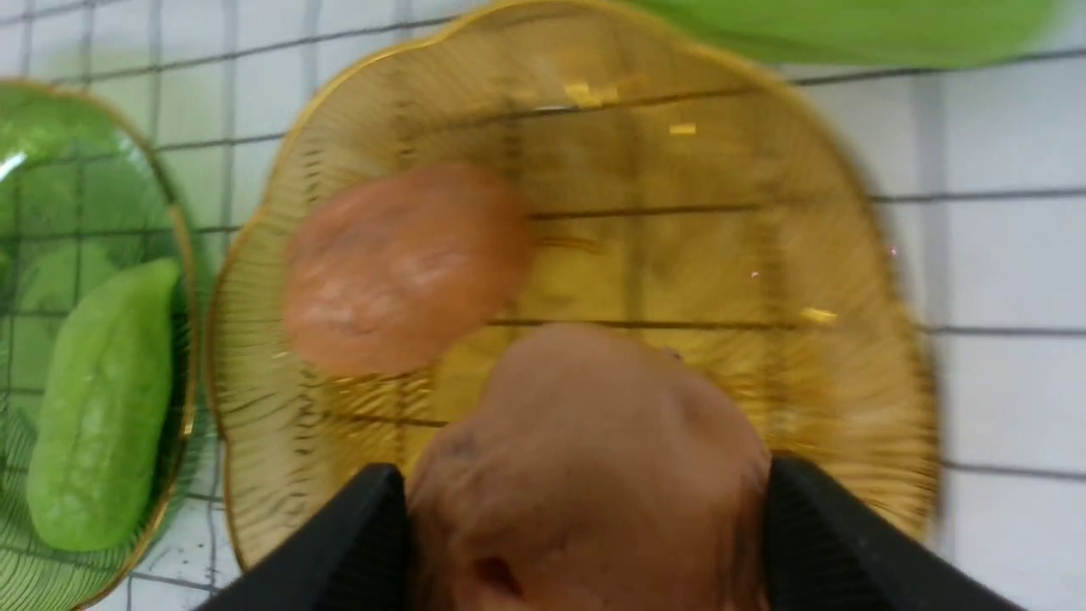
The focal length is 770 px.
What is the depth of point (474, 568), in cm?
10.0
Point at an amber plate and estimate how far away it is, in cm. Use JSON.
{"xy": [714, 251], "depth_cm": 25.9}
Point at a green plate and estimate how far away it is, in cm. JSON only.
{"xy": [92, 215], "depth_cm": 37.6}
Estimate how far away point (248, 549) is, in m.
0.283
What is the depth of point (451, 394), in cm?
29.5
